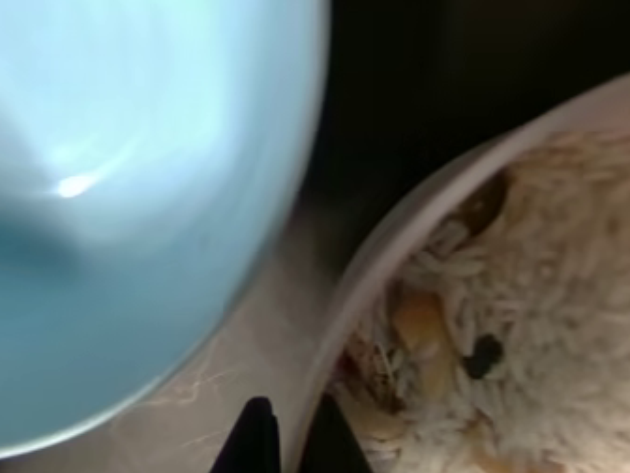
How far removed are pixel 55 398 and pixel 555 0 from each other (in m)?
0.108

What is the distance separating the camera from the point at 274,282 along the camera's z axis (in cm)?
12.6

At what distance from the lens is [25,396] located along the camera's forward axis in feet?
0.298

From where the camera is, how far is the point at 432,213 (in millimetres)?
106

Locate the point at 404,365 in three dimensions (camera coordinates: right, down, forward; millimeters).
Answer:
(15, 23, 109)

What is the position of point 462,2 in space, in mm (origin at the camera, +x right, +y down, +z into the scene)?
(27, -43, 112)

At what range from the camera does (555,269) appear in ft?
0.356

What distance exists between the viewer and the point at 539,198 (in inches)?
4.15

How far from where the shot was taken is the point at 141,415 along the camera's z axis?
0.135 meters

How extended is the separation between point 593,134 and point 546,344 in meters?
0.038

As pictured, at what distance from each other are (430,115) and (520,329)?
42 millimetres

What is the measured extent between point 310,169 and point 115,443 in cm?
7.7

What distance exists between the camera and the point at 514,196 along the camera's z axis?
10.5 centimetres

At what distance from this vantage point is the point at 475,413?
11.3 centimetres

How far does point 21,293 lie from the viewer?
0.115 m

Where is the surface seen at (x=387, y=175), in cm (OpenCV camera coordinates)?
(1.4, -1.2, 11.9)

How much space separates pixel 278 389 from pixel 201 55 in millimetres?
71

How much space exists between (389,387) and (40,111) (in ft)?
0.277
